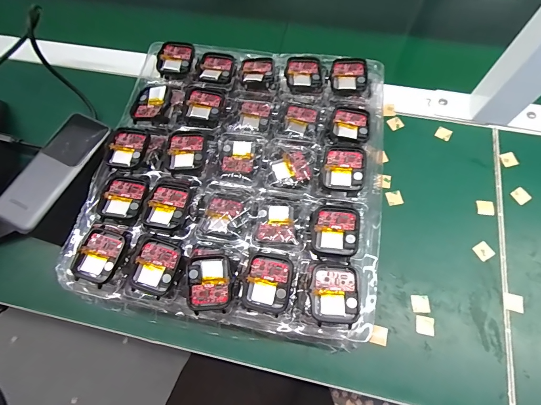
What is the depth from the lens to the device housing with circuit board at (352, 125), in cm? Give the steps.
Opposite edges: (331, 124), (369, 124)
Physical size across the view: about 3.7 cm
Apparent size = 369 - 331 = 38 px
Focal length: about 300 px
Distance from the camera = focal length * physical size / apparent size = 300 * 3.7 / 38 = 29.2 cm
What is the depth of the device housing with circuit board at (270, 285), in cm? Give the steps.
Opposite edges: (271, 256), (262, 312)
Physical size across the view: about 4.5 cm
Apparent size = sqrt((271 - 262)^2 + (312 - 256)^2) = 57 px
Distance from the camera = focal length * physical size / apparent size = 300 * 4.5 / 57 = 23.7 cm
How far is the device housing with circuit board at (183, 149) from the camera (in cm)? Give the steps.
Opposite edges: (167, 151), (204, 151)
Physical size across the view: about 3.4 cm
Apparent size = 204 - 167 = 37 px
Distance from the camera = focal length * physical size / apparent size = 300 * 3.4 / 37 = 27.6 cm
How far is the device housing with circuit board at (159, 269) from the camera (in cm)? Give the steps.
Opposite edges: (165, 242), (147, 293)
Physical size across the view: about 4.5 cm
Apparent size = sqrt((165 - 147)^2 + (293 - 242)^2) = 54 px
Distance from the camera = focal length * physical size / apparent size = 300 * 4.5 / 54 = 25.0 cm
